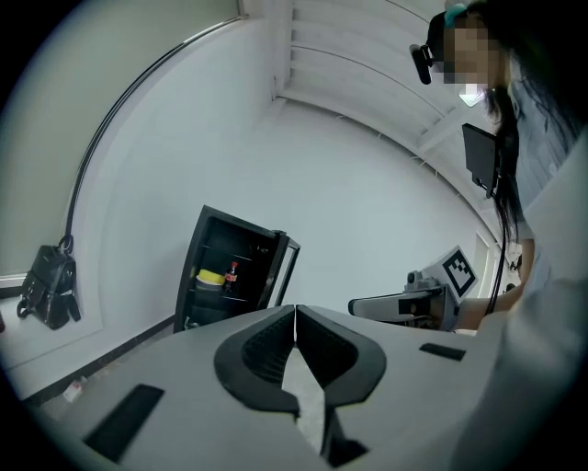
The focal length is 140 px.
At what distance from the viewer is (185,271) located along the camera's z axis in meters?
0.483

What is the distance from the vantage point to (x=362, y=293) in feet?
4.199

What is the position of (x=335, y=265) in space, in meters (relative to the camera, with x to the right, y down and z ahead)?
(0.394, 0.288, 1.286)

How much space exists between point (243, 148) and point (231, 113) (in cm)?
44.1

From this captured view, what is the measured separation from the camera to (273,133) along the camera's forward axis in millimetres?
1355

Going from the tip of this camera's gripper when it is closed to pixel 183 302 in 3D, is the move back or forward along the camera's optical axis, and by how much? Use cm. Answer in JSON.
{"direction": "forward", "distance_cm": 36.5}

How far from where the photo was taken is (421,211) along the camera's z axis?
1442mm

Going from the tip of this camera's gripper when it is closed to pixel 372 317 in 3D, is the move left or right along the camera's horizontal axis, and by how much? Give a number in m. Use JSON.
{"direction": "right", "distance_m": 0.083}

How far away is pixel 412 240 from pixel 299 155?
1642mm

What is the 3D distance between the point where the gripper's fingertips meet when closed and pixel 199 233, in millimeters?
563

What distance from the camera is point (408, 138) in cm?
132.5

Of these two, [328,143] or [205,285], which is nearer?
[205,285]

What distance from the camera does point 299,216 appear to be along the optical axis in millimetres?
1295

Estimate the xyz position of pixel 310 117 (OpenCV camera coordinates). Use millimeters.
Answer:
(204, -1488, 1430)

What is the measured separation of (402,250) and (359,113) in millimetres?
1750

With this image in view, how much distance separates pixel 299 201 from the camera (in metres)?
1.309

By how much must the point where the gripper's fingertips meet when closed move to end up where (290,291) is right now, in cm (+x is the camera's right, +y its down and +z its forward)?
(-4.4, 45.8, 111.1)

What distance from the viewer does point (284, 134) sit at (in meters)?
1.368

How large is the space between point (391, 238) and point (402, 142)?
132.0cm

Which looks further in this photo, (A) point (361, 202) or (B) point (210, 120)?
(A) point (361, 202)

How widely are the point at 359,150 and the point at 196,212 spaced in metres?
1.846

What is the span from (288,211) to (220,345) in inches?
49.99

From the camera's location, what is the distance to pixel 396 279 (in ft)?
4.360

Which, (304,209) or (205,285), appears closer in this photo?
(205,285)

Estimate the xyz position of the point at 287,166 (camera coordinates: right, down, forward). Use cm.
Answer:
(-7.8, -71.1, 133.1)
